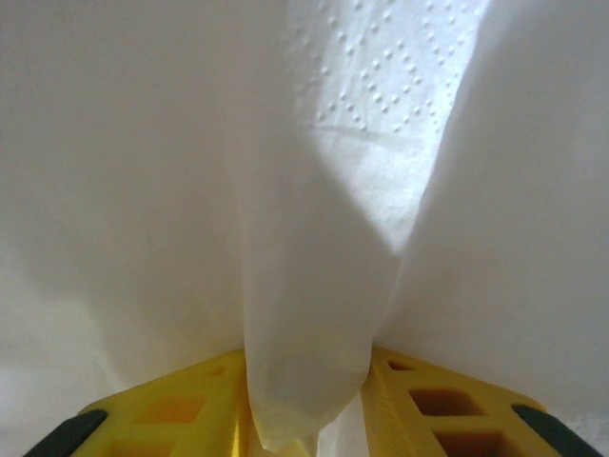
Prompt: Which of the spot at (x=405, y=331) and the spot at (x=478, y=23) is the camera farther from?
a: the spot at (x=478, y=23)
b: the spot at (x=405, y=331)
Response: b

Prompt: how far away is the spot at (x=405, y=331) from the spot at (x=596, y=233)
a: 0.025 meters
b: 0.085 meters
c: 0.046 meters
d: 0.014 meters
Response: c

Prompt: please estimate depth for the spot at (x=470, y=104)
a: 0.019 meters
b: 0.073 meters
c: 0.038 meters
d: 0.010 meters
Response: b

Prompt: the camera and the spot at (x=377, y=347) less than 0.13 meters apart?
a: Yes
b: No
Response: a

